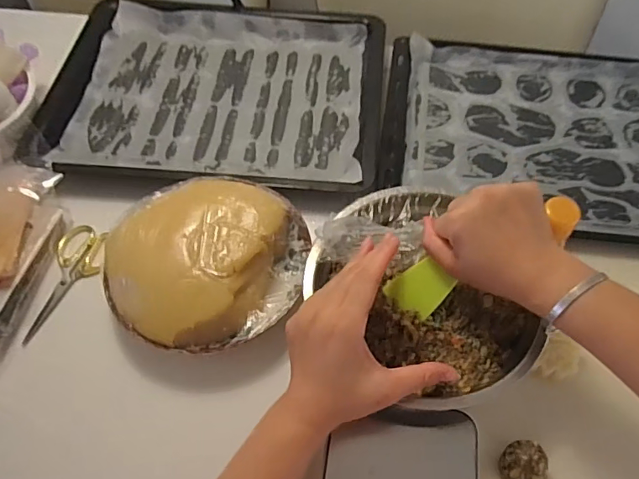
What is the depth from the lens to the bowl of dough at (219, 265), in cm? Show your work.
Edges: (101, 265), (305, 264)
Real size across the view ≈ 19.9 cm
Size in the image = √((305 − 101)² + (265 − 264)²) = 204 px
Focal length ≈ 480 px
Distance from the camera = focal length × real size ÷ size in the image = 480 × 19.9 ÷ 204 = 46.8 cm
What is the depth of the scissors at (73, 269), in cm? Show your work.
Edges: (69, 230), (27, 345)
Real size across the view ≈ 12.5 cm
Size in the image = √((69 − 27)² + (345 − 230)²) = 122 px
Distance from the camera = focal length × real size ÷ size in the image = 480 × 12.5 ÷ 122 = 49.2 cm
